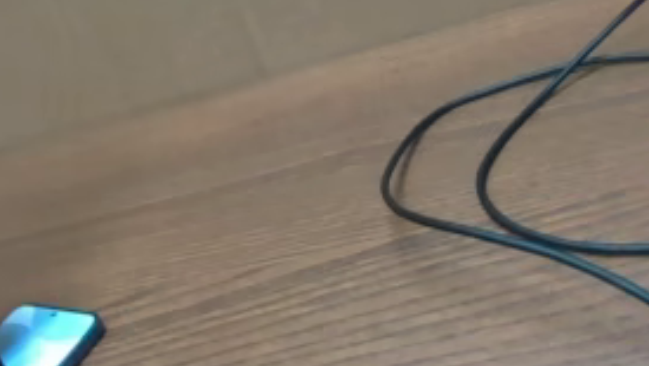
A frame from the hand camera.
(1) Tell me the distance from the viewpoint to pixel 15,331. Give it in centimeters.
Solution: From the viewpoint of this photo, pixel 15,331 is 45.0 centimeters away.
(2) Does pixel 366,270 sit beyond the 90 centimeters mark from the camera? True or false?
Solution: False.
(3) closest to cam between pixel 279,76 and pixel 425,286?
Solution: Comparing pixel 279,76 with pixel 425,286, the nearer to the camera is pixel 425,286.
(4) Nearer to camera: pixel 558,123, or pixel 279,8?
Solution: Of pixel 558,123 and pixel 279,8, nearest the camera position is pixel 558,123.
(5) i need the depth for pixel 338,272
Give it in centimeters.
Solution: Measured from the camera, pixel 338,272 is 41.1 centimeters away.
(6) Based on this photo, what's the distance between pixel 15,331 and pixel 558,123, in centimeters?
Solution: distance from pixel 15,331 to pixel 558,123 is roughly 33.6 centimeters
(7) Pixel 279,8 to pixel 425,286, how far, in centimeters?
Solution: distance from pixel 279,8 to pixel 425,286 is roughly 32.0 centimeters
